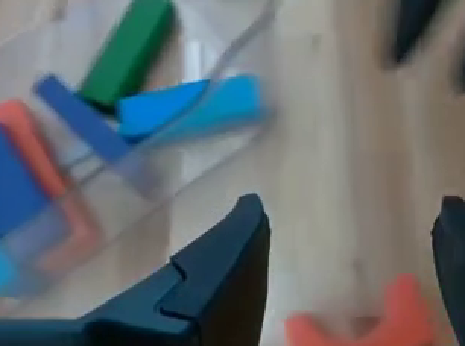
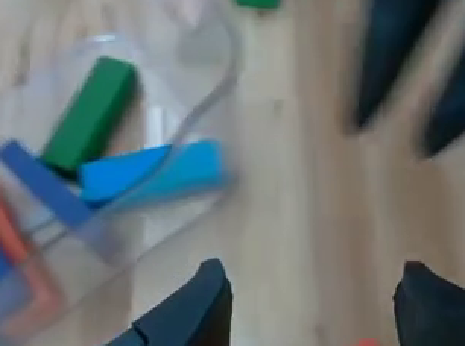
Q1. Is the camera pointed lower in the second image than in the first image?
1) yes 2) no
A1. 2

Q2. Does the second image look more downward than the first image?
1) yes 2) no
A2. 2

